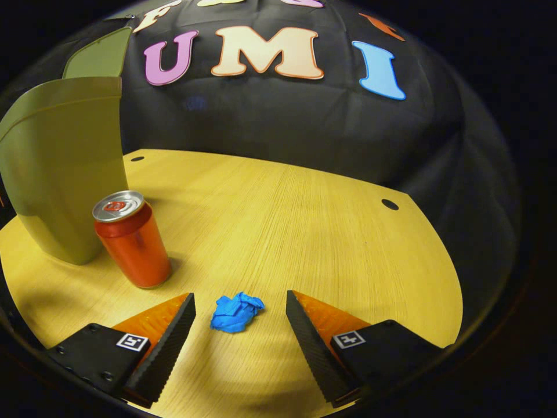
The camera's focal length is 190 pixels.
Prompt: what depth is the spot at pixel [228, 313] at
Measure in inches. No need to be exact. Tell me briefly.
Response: The distance between the lens and the spot at pixel [228, 313] is 5 inches.

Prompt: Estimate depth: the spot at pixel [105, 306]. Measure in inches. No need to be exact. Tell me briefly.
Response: The spot at pixel [105, 306] appears at a camera distance of 4 inches.

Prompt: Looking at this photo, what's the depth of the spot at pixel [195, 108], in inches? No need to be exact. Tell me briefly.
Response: In camera coordinates, the spot at pixel [195, 108] has a depth of 20 inches.

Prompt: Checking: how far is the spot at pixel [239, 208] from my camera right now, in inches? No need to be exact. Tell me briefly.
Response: From where the picture was taken, the spot at pixel [239, 208] is about 13 inches away.

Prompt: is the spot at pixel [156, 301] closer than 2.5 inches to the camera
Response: no

